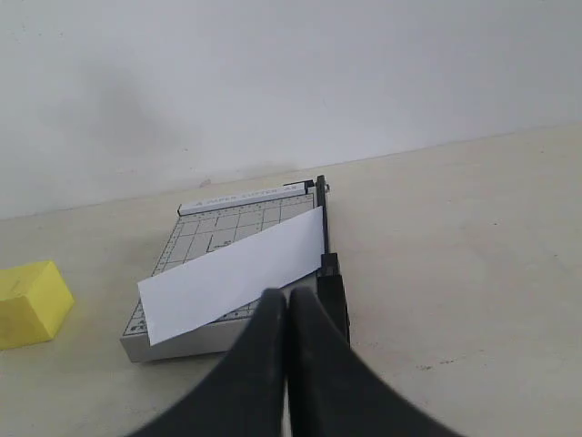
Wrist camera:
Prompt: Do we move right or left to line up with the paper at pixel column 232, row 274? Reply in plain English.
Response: Should be left.

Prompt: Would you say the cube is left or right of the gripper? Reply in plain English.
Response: Confirmed: left.

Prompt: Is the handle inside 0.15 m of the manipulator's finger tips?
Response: no

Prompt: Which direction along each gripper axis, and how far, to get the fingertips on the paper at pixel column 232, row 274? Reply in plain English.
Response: Go 0.051 m to the left, 0.145 m down and 0.276 m forward.

